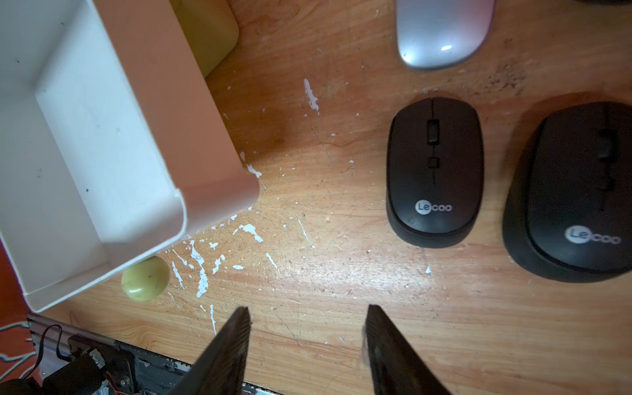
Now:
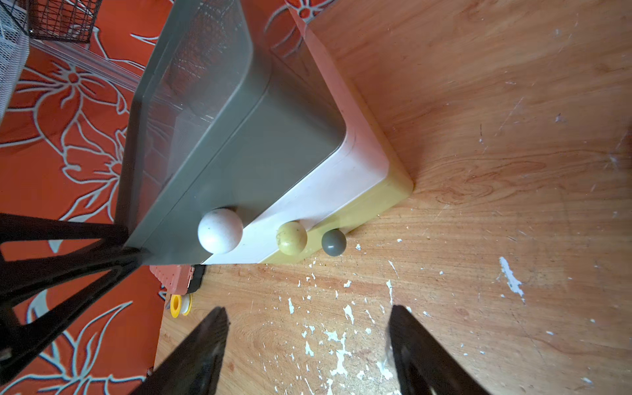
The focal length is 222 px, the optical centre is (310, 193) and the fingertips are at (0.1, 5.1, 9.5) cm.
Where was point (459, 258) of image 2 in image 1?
[275, 90]
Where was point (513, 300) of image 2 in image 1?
[312, 116]
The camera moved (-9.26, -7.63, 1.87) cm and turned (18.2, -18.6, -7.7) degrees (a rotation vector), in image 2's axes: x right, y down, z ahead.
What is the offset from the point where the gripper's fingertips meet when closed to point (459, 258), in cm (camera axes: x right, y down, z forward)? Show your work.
In image 1: (275, 90)
Lens distortion: small
Corrected for the turn = (275, 90) rotated by (-18.2, 18.6, 7.7) degrees = (357, 168)
Shift in x = 357 − 459 = -102 px
Pixels from centre = 357 − 310 = 47 px
Depth = (focal length × move right − pixels from centre × move ahead) / shift = (222 × (-9.26) − 47 × 1.87) / (-102) = (-2055.72 − 87.89) / (-102) = -2143.61 / (-102) = 21.0 cm
Right of the camera ≈ 14.1 cm
Down from the camera ≈ 5.7 cm
From the fingertips = (right, down, depth) − fingertips = (14.1, 5.7, 21.0) − (0.1, 5.1, 9.5) = (14.0, 0.6, 11.5) cm
Would the fingertips close on that exact spot? no
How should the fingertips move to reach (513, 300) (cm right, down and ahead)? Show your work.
In image 1: (312, 116)
Lens distortion: small
Corrected for the turn = (312, 116) rotated by (-18.2, 18.6, 7.7) degrees = (391, 193)
Shift in x = 391 − 513 = -122 px
Pixels from centre = 391 − 310 = 81 px
Depth = (focal length × move right − pixels from centre × move ahead) / shift = (222 × (-9.26) − 81 × 1.87) / (-122) = (-2055.72 − 151.47) / (-122) = -2207.19 / (-122) = 18.1 cm
Right of the camera ≈ 16.7 cm
Down from the camera ≈ 8.2 cm
From the fingertips = (right, down, depth) − fingertips = (16.7, 8.2, 18.1) − (0.1, 5.1, 9.5) = (16.6, 3.1, 8.6) cm
Would the fingertips close on that exact spot? no
